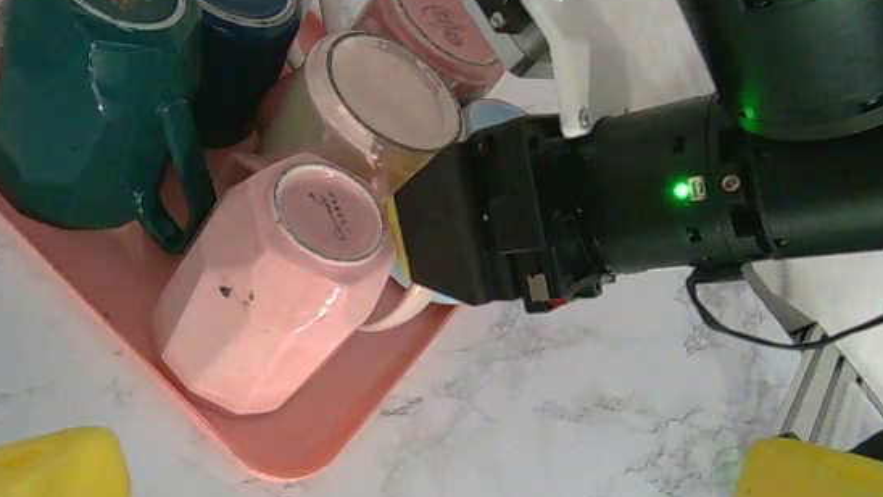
Suppose a hand passes sideways just in front of the lens, blocking the navy mug at 236,7 later than the teal mug at 82,79. From which side, right or left, did it enter? left
Sweeping the gripper from the image's left edge toward its right edge, which object does it meet first, the teal mug at 82,79 or the navy mug at 236,7? the teal mug
Would shoving the pink mug at 276,289 rightward bring it closer to the middle of the picture? yes
